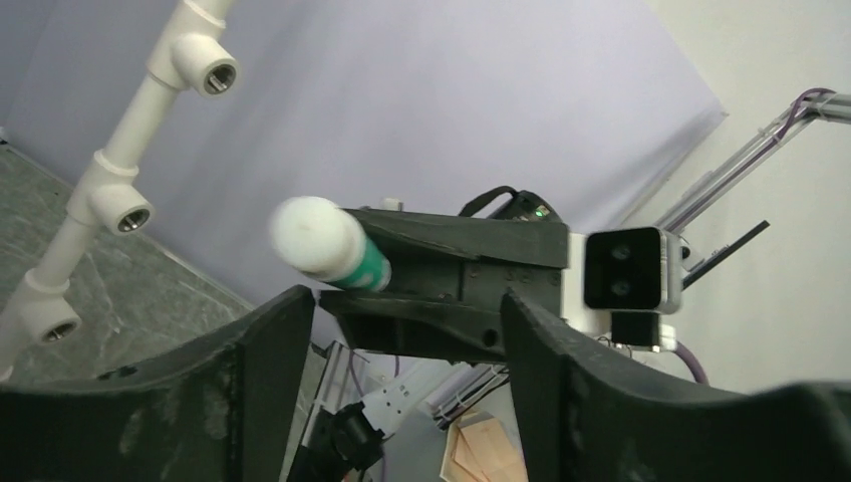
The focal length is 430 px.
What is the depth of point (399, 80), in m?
0.737
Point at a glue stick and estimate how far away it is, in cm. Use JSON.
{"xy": [323, 245], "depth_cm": 9.8}
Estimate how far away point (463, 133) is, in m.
0.781
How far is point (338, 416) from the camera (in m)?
0.621
